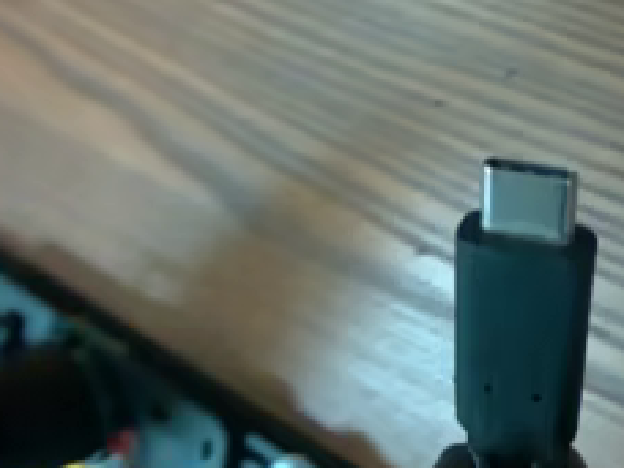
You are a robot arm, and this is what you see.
The distance between the lens and the point at <119, 192> is 19.2 inches.
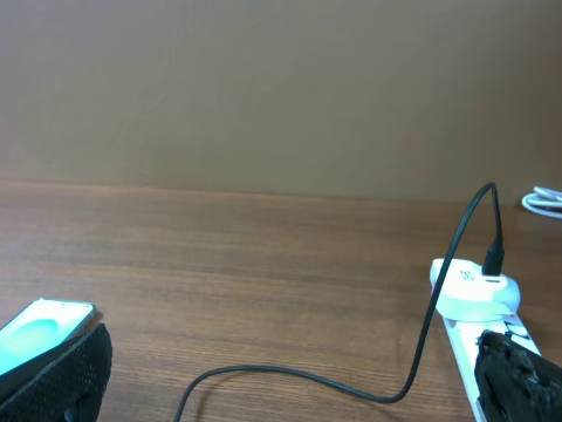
The distance between the lens and the point at <159, 348> is 13.3 inches.
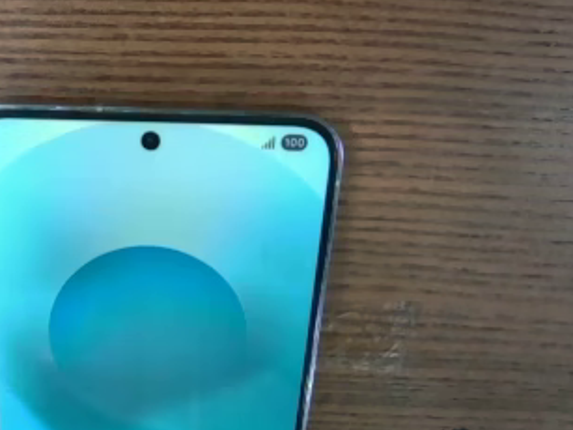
The distance between the lens and the point at <361, 273> is 5.3 inches.
